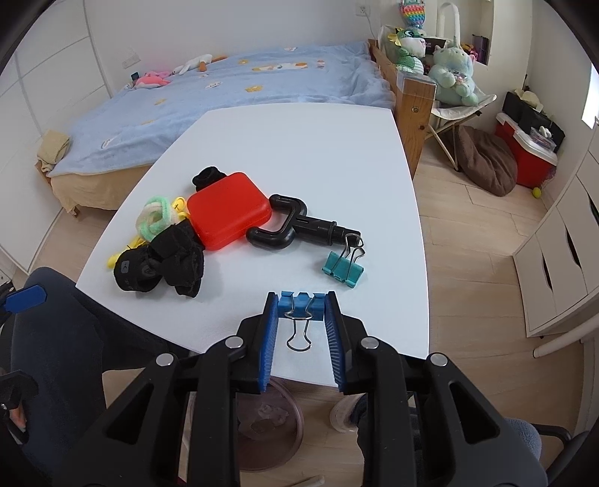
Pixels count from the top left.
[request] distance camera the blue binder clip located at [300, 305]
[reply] 120mm.
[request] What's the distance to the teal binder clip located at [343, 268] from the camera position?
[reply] 151mm.
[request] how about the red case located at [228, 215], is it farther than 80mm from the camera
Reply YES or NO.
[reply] YES.
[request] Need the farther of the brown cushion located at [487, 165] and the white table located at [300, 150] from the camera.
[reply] The brown cushion.
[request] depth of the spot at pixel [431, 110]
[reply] 305mm.
